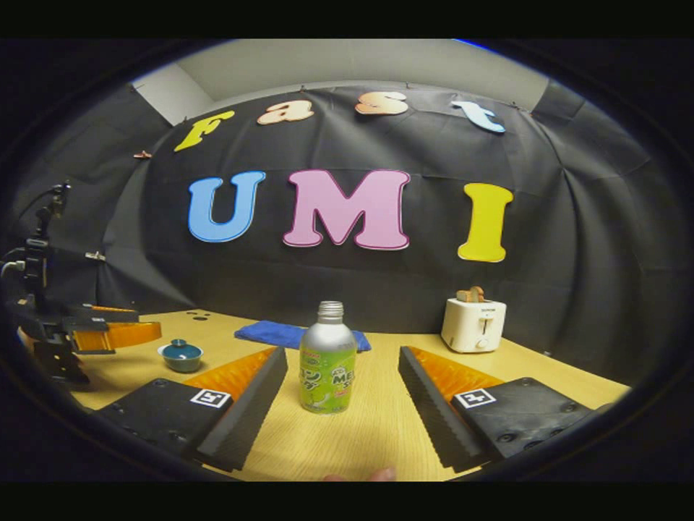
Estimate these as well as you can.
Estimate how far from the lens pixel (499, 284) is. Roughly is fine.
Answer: 61 centimeters
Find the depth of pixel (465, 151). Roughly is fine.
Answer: 61 centimeters
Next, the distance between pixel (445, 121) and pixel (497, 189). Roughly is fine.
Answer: 33 centimeters
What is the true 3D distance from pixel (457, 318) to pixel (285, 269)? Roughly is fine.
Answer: 52 centimeters
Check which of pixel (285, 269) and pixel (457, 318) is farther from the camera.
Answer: pixel (285, 269)
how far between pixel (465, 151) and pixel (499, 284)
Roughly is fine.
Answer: 50 centimeters
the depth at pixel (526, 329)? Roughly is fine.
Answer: 59 centimeters
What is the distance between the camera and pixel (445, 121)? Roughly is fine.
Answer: 61 centimeters
